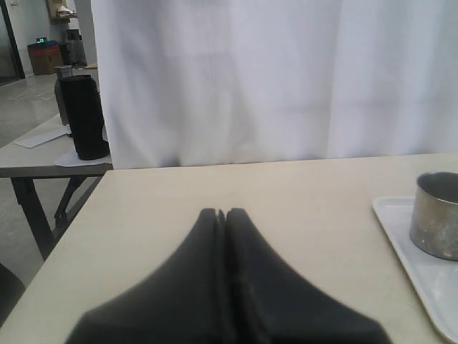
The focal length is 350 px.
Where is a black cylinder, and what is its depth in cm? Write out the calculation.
Pixel: (83, 117)
Edges: (75, 75), (96, 159)
Size in pixels = √((96 - 75)² + (159 - 75)²) = 87 px
Actual size ≈ 18.1 cm
Distance from the camera = focal length × actual size / size in pixels = 350 × 18.1 / 87 = 72.8 cm
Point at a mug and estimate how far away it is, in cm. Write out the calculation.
Pixel: (436, 216)
Edges: (434, 173), (434, 256)
Size in pixels = 256 - 173 = 83 px
Actual size ≈ 10.1 cm
Distance from the camera = focal length × actual size / size in pixels = 350 × 10.1 / 83 = 42.6 cm
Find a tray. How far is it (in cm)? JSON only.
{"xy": [422, 287], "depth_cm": 37.0}
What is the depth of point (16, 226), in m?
1.72
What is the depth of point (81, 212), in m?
0.56
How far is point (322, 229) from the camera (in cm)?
48.2
